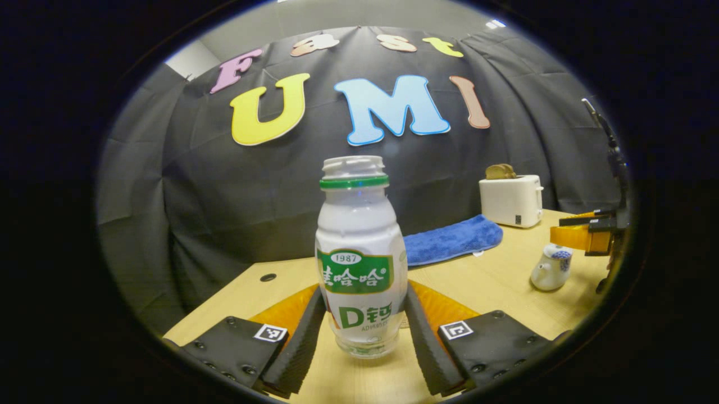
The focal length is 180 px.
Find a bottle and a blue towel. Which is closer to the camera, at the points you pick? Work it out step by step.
Bottle: pixel (360, 254), depth ≈ 8.7 cm
Blue towel: pixel (470, 236), depth ≈ 39.9 cm
Compare the depths: 8.7 < 39.9
Closer: bottle
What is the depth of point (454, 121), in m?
0.561
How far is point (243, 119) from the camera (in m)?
0.509
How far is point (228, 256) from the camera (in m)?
0.548
